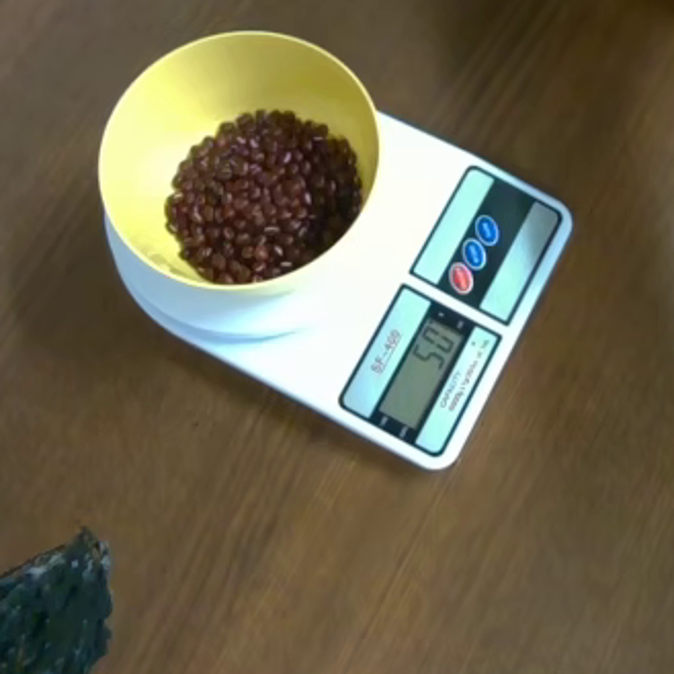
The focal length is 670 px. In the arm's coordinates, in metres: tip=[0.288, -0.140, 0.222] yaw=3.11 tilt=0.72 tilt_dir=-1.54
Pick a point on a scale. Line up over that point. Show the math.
Scale: at (382, 349)
Where the gripper would land: (448, 547)
Error right in the image: about -0.032 m
Error up in the image: about 0.092 m
Image right, in the arm's axes = (cos(yaw), sin(yaw)) = (cos(3.11), sin(3.11)) = (-1.000, 0.032)
Image up, in the arm's axes = (-sin(yaw), cos(yaw)) = (-0.032, -1.000)
Move = error right * image right + error up * image up = -0.032 * (-1.000, 0.032) + 0.092 * (-0.032, -1.000) = (0.029, -0.093) m
Target = tip + move = (0.288, -0.140) + (0.029, -0.093) = (0.317, -0.233) m
Distance to move = sqrt(0.029^2 + (-0.093)^2) = 0.097 m
Lined up to begin with (within 0.02 m)? 0.097 >= 0.02, so no
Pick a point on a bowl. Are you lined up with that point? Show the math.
Bowl: at (232, 74)
Where the gripper would land: (448, 547)
Error right in the image: about -0.100 m
Error up in the image: about 0.211 m
Image right, in the arm's axes = (cos(yaw), sin(yaw)) = (cos(3.11), sin(3.11)) = (-1.000, 0.032)
Image up, in the arm's axes = (-sin(yaw), cos(yaw)) = (-0.032, -1.000)
Move = error right * image right + error up * image up = -0.100 * (-1.000, 0.032) + 0.211 * (-0.032, -1.000) = (0.093, -0.214) m
Target = tip + move = (0.288, -0.140) + (0.093, -0.214) = (0.381, -0.354) m
Distance to move = sqrt(0.093^2 + (-0.214)^2) = 0.233 m
Lined up (within 0.02 m)? 0.233 >= 0.02, so no
